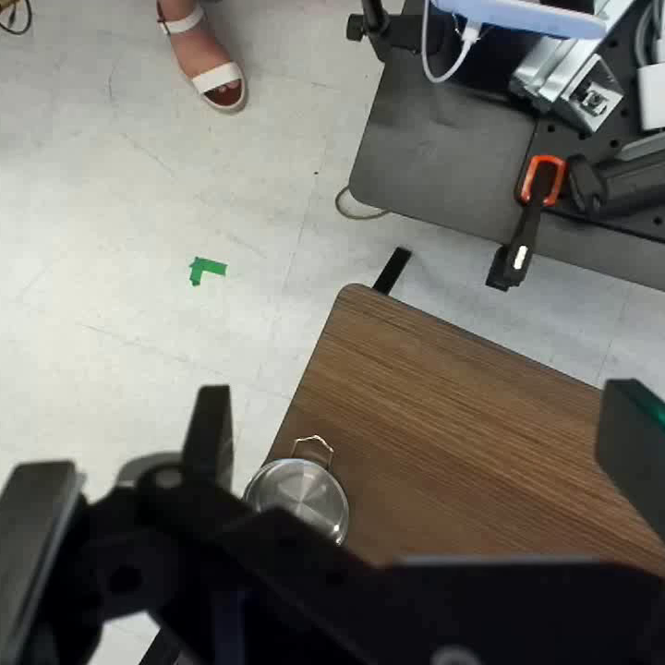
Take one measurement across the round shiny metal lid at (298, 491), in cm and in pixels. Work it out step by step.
Physical size: about 9.5 cm
Edges: (256, 474), (348, 512)
Size in the image = sqrt((348 - 256)^2 + (512 - 474)^2) = 100 px
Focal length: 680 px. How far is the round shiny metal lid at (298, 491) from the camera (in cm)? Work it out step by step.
Distance = focal length * physical size / size in the image = 680 * 9.5 / 100 = 64.6 cm
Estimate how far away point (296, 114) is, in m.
1.41
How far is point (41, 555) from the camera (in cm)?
9.4
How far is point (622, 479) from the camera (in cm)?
15.5
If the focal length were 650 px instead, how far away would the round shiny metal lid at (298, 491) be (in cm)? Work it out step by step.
Distance = focal length * physical size / size in the image = 650 * 9.5 / 100 = 61.8 cm
